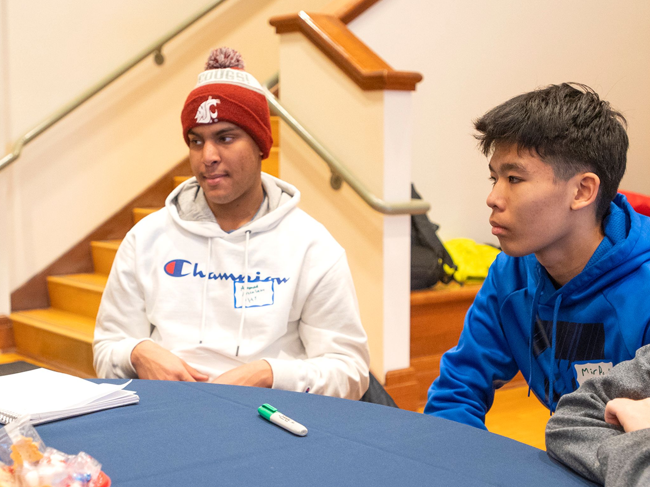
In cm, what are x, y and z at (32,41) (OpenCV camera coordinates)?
(-140, -96, 456)

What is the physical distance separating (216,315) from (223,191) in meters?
0.29

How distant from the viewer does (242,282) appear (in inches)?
86.8

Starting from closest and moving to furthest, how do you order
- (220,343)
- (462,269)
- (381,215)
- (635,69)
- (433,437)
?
1. (433,437)
2. (220,343)
3. (381,215)
4. (462,269)
5. (635,69)

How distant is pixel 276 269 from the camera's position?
7.24 feet

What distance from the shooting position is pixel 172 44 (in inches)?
201

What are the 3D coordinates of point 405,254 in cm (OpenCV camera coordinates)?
(32, 4, 381)

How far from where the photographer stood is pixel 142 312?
7.48 feet

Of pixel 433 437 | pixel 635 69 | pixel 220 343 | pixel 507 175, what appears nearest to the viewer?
pixel 433 437

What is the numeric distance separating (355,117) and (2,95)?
176cm

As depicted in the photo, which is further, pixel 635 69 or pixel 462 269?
pixel 635 69

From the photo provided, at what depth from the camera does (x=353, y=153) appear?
3808 millimetres

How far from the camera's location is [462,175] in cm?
484

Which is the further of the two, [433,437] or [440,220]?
[440,220]

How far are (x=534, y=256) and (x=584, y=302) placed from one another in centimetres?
15

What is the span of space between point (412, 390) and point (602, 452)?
281cm

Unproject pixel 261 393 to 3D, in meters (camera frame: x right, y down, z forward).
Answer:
(-0.11, 0.25, 1.59)

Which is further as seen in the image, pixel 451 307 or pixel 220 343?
pixel 451 307

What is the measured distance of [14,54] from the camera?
449 cm

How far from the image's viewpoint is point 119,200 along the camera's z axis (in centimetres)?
503

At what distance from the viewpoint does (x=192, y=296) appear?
87.9 inches

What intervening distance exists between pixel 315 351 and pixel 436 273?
6.93ft

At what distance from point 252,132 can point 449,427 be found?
1.05 m
